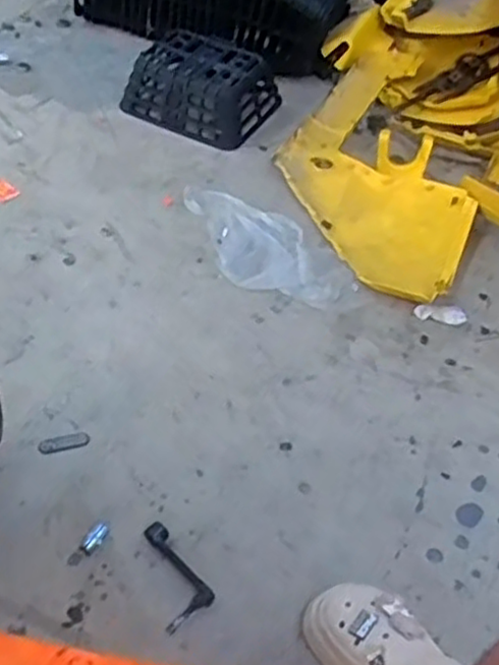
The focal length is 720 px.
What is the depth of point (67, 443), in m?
1.03
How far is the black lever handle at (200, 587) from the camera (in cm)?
90.4
